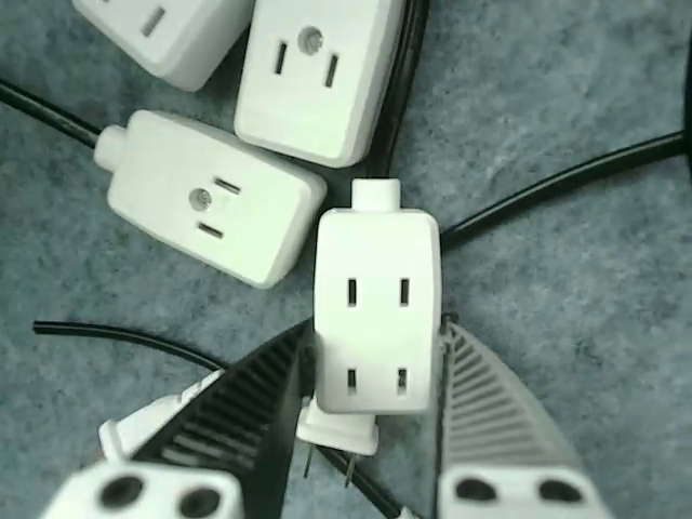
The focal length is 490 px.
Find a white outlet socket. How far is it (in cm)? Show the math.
Position in the image: (375, 270)
Endpoints: (377, 180), (377, 413)
Size in the image = 413 - 180 = 233 px
Physical size ≈ 5.4 cm
Depth = focal length · physical size / size in the image = 490 · 5.4 / 233 = 11.4 cm
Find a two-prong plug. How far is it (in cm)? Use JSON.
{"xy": [336, 430], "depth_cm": 12.4}
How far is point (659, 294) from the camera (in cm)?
11.6
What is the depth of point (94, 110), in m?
0.12
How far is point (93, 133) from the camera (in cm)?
11.8
